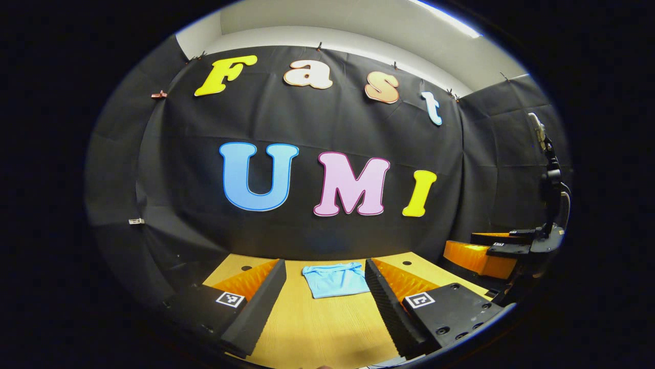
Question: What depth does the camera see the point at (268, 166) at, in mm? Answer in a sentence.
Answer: I'd estimate 629 millimeters.

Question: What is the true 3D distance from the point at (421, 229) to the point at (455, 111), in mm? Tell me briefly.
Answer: About 971 millimeters.

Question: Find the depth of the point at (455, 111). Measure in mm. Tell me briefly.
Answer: Depth: 803 millimeters.

